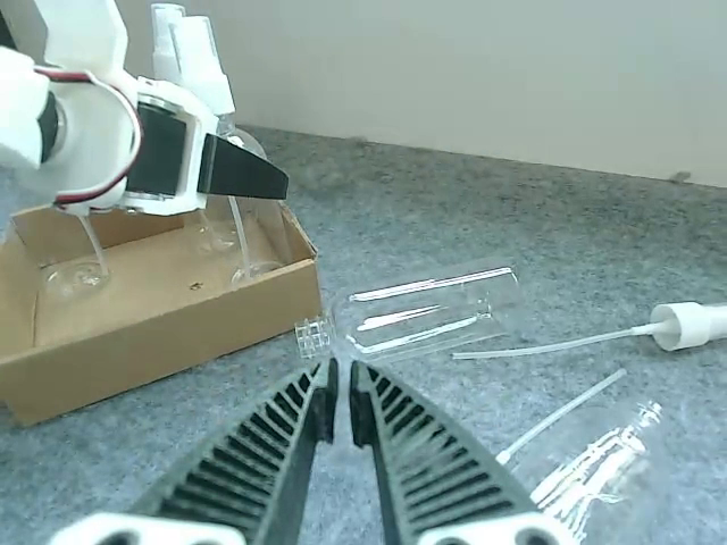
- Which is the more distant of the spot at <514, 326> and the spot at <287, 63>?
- The spot at <287, 63>
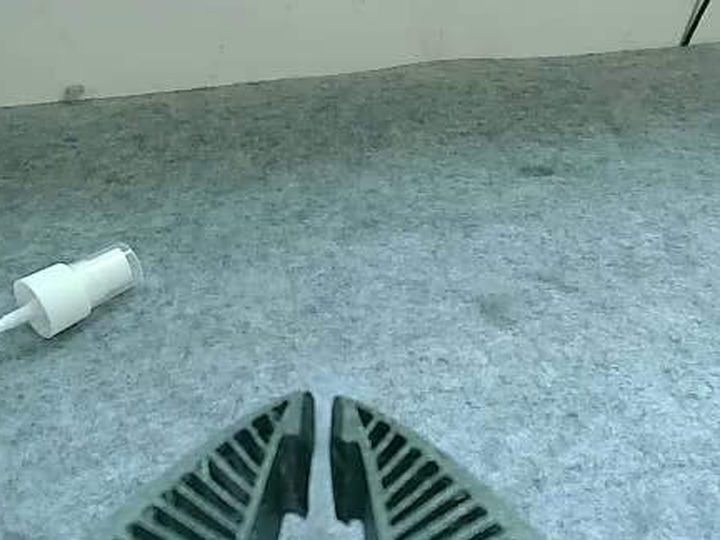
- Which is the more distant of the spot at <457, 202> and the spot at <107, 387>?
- The spot at <457, 202>
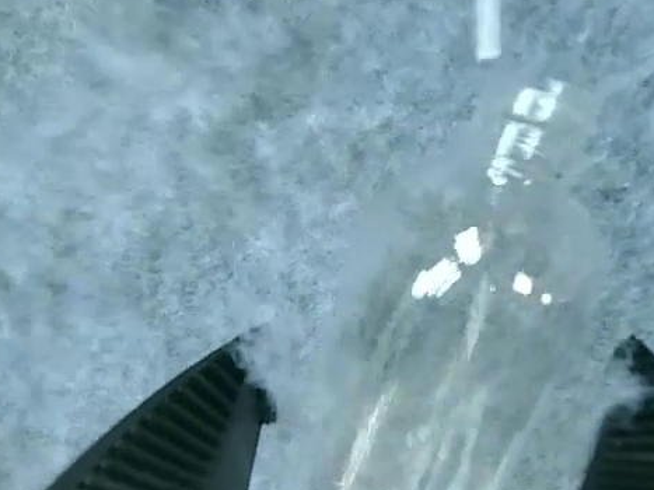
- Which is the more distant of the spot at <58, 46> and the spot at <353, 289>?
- The spot at <353, 289>
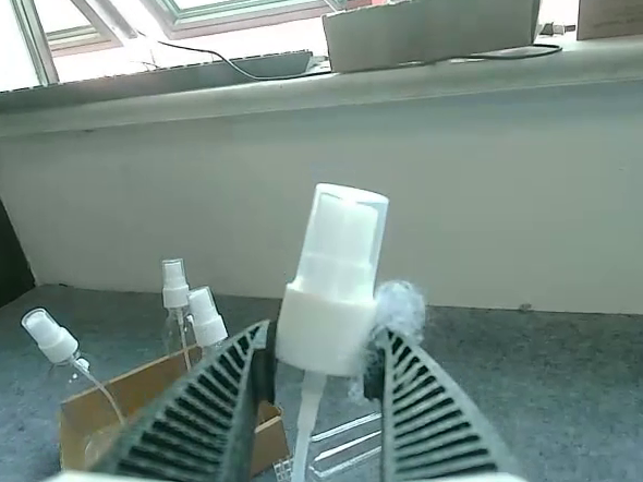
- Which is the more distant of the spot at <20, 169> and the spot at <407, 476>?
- The spot at <20, 169>
